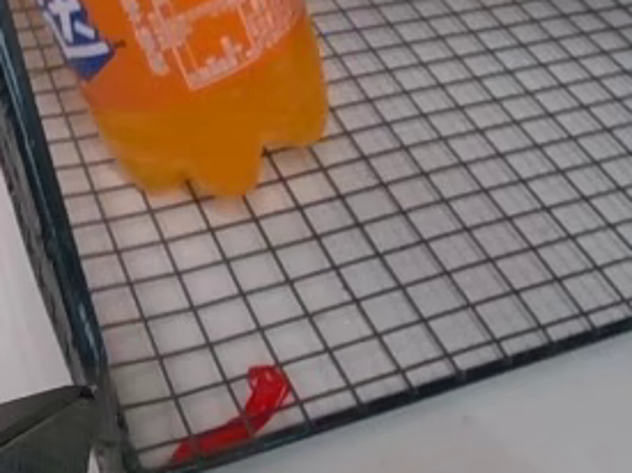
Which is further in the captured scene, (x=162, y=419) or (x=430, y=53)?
(x=430, y=53)

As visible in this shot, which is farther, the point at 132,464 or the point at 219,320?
the point at 219,320

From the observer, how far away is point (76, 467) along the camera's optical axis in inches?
3.78

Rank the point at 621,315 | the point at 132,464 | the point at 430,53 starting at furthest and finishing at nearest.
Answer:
the point at 430,53, the point at 621,315, the point at 132,464

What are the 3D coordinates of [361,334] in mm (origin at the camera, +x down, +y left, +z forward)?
(24, -11, 222)

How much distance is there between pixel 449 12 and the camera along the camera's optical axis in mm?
327

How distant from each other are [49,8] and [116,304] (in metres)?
0.072

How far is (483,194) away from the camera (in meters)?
0.259

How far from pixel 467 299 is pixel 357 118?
0.258ft

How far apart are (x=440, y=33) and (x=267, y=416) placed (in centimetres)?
16.6

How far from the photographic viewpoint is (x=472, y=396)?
20.8 cm

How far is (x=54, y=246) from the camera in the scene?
128 millimetres

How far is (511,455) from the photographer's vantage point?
0.196 meters

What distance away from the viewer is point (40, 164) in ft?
0.415

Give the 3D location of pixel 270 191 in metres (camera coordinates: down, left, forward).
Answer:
(-0.012, 0.013, 0.259)

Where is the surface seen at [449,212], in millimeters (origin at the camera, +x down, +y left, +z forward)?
(-6, -37, 253)

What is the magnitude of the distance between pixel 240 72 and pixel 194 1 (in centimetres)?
2.1

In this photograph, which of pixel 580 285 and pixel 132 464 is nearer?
pixel 132 464

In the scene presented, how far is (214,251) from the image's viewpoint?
0.795 ft

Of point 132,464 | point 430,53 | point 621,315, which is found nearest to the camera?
point 132,464

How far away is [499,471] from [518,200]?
0.089 meters

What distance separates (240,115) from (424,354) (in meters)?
0.074

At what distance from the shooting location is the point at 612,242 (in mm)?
244
